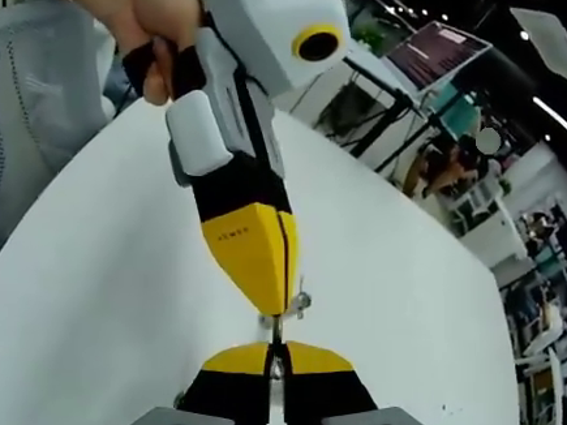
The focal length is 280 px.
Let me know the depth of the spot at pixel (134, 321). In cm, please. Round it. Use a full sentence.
Along the camera's viewing axis, the spot at pixel (134, 321) is 18 cm out.
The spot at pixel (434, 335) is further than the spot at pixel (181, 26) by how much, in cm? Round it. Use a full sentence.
Measured from the camera, the spot at pixel (434, 335) sits behind the spot at pixel (181, 26) by 28 cm.
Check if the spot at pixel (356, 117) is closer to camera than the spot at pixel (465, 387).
no
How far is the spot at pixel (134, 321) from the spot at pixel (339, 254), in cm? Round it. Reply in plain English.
Straight-line distance, the spot at pixel (134, 321) to the spot at pixel (339, 254): 27 cm.
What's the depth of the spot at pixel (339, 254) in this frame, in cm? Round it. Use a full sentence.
The spot at pixel (339, 254) sits 37 cm from the camera.
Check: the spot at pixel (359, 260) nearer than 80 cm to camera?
yes
